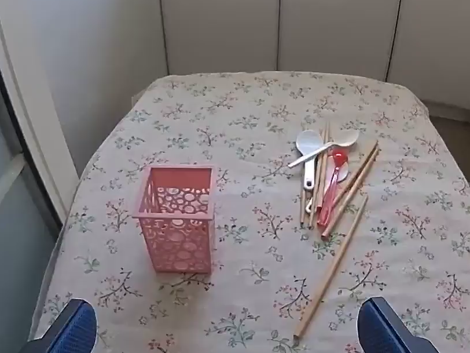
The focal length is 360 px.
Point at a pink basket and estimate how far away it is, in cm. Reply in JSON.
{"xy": [186, 240], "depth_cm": 36.2}
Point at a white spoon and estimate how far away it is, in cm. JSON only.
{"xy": [349, 135], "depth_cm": 60.0}
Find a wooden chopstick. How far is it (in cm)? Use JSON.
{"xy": [327, 279], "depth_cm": 39.0}
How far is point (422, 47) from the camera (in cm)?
103.6
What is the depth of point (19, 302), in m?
0.375
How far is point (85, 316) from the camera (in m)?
0.100
